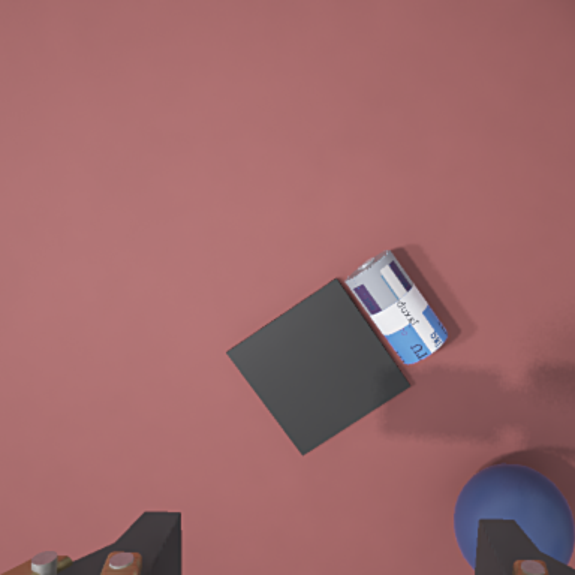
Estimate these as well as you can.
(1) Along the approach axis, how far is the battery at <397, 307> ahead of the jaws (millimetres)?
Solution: ~120 mm
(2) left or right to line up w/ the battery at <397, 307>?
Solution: right
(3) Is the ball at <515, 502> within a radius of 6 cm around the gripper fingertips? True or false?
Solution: false
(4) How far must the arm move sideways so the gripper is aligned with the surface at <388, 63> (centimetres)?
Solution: 2.5 cm to the right
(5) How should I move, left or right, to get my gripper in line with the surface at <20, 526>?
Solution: left
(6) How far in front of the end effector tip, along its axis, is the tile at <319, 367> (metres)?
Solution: ~0.144 m
